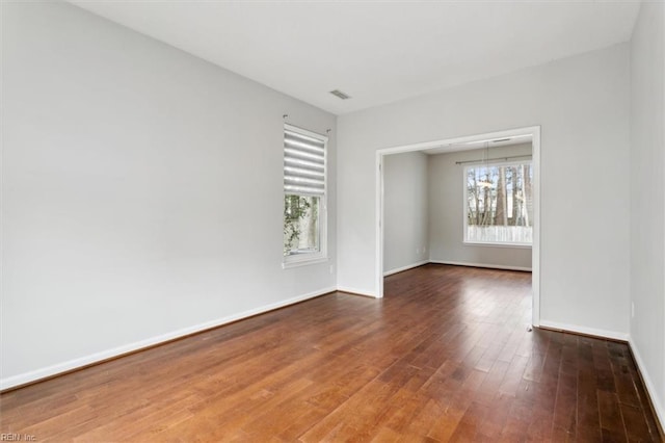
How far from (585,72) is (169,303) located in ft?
16.2

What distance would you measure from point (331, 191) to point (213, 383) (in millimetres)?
3538

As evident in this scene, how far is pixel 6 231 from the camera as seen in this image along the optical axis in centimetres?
235

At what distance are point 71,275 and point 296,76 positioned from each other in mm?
3110

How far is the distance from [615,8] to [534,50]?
2.35 ft

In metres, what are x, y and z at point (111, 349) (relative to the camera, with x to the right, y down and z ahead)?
(-1.95, 1.13, 2.89)

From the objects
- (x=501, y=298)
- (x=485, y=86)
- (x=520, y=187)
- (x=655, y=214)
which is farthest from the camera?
(x=520, y=187)

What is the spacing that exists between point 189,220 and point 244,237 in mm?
748

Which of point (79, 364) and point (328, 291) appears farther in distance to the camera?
point (328, 291)

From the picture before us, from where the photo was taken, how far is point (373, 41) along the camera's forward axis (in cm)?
323

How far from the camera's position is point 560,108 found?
11.8 feet

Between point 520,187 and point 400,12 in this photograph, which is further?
point 520,187

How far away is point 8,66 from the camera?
237cm

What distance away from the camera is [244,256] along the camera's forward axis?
404 cm

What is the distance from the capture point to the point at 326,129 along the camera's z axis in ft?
17.5

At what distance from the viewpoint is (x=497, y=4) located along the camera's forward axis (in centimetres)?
268

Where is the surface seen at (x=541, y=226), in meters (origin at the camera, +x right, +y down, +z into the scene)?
(2.35, 0.05, 3.68)

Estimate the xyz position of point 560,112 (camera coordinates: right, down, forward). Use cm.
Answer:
(250, -119, 358)

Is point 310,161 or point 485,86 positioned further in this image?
point 310,161

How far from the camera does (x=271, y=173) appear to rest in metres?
4.39

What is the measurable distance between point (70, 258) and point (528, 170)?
8374 millimetres

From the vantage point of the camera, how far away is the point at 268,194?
435 centimetres

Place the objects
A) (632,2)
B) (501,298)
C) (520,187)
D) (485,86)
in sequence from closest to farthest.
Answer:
(632,2) → (485,86) → (501,298) → (520,187)
